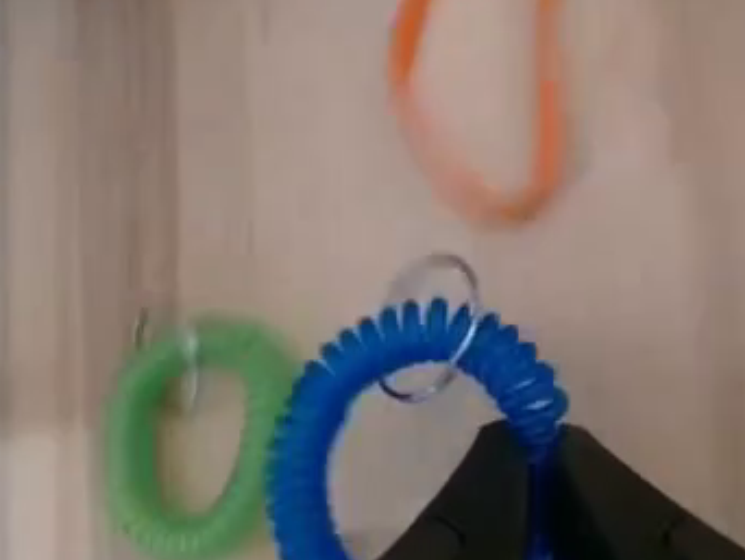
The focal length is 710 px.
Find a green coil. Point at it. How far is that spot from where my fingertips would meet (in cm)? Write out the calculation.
Where the fingertips would meet: pixel (537, 462), depth: about 11.0 cm
Green coil: pixel (236, 345), depth: about 15.3 cm
Ahead = object depth - fingertip depth = 15.3 - 11.0 = 4.3 cm
Right of the fingertips: about -6.1 cm
Down from the fingertips: about -1.8 cm
Straight-line distance = sqrt(ahead^2 + right^2 + down^2) = sqrt(4.3^2 + (-6.1)^2 + (-1.8)^2) = 7.7 cm
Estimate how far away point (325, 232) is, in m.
0.152
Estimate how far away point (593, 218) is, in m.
0.138
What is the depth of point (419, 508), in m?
0.142
